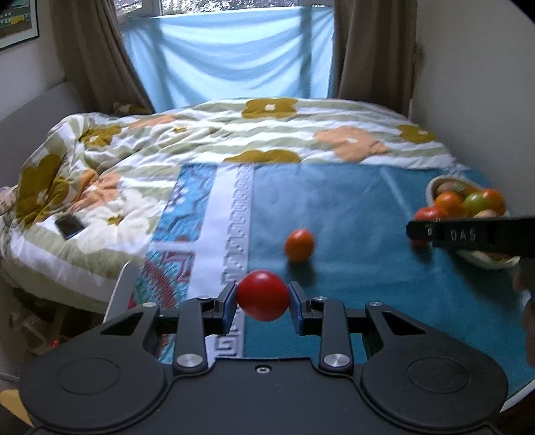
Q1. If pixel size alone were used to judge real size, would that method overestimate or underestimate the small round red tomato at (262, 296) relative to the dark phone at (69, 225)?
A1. Overestimate

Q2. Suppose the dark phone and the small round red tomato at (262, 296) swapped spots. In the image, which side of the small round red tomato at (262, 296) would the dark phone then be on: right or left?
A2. Right

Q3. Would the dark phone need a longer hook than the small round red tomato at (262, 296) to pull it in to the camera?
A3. Yes

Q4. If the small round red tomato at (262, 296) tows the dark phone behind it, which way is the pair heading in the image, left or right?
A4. Right

